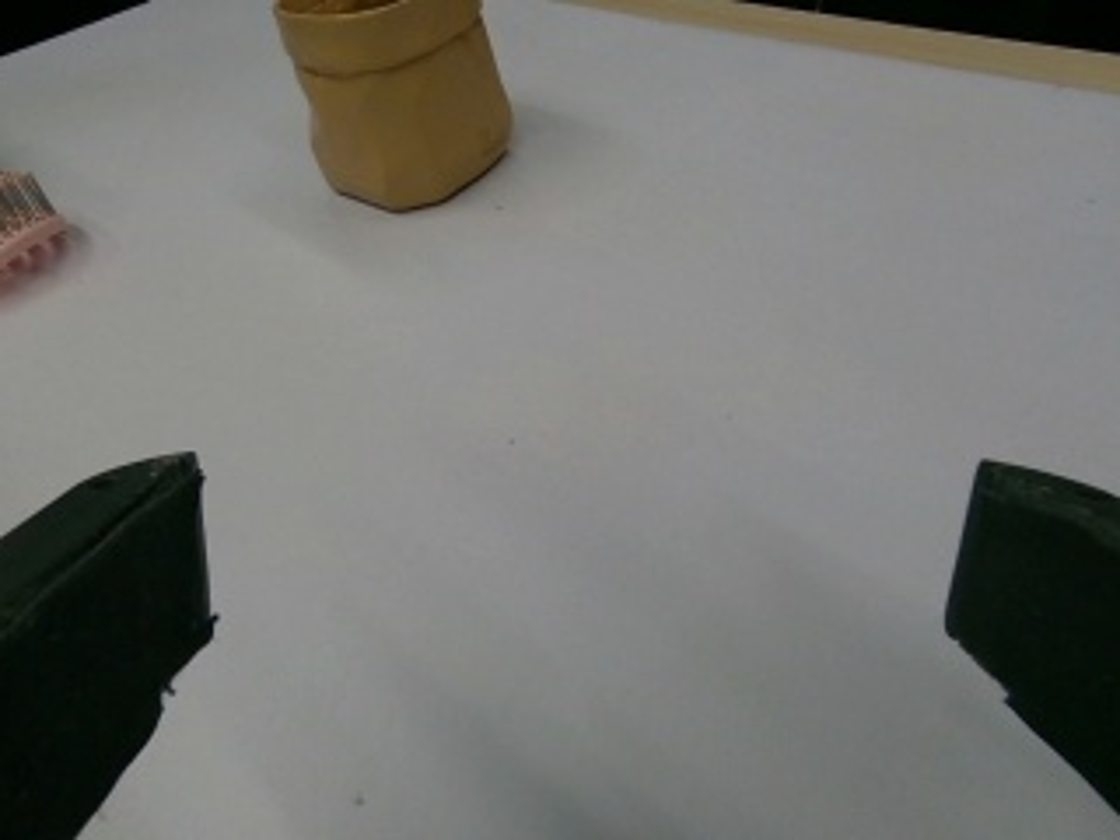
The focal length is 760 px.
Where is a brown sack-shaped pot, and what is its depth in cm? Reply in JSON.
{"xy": [393, 61], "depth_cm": 27.0}
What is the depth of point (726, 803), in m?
0.14
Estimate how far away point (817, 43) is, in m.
0.41
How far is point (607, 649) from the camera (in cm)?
16.9
